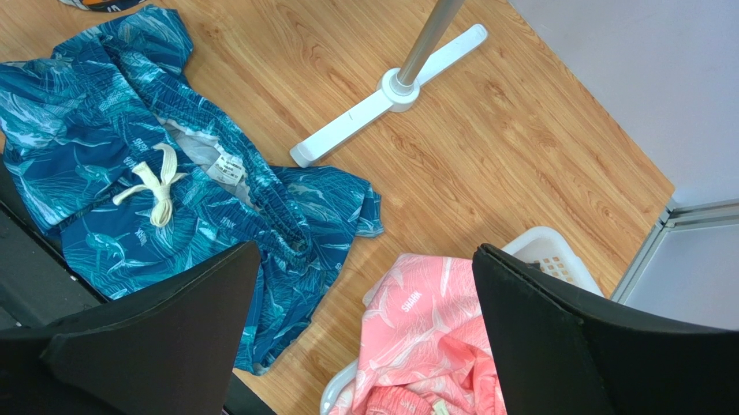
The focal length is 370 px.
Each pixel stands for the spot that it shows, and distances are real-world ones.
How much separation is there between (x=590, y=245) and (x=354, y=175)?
40.7cm

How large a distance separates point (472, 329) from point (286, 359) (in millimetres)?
221

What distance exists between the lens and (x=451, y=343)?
378 millimetres

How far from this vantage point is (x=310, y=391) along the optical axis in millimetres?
445

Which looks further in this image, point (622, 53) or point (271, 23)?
point (622, 53)

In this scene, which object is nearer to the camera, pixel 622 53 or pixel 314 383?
pixel 314 383

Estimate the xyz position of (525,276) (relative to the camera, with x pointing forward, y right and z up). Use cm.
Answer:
(10.3, 4.5, -2.0)

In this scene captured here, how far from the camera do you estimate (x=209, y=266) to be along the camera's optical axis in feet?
0.37

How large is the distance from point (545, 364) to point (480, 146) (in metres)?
0.52

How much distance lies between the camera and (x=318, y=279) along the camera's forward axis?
421mm

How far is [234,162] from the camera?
43.4 cm

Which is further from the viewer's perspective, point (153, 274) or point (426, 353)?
point (153, 274)

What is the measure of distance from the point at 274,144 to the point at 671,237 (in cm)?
72.2

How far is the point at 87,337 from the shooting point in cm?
5.9

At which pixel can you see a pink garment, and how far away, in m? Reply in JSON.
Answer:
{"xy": [425, 337], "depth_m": 0.346}

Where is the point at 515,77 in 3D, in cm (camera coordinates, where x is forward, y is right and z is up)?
(61.5, 25.0, 21.4)

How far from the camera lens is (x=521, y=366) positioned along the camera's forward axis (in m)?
0.10

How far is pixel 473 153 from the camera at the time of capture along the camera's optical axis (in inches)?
22.32
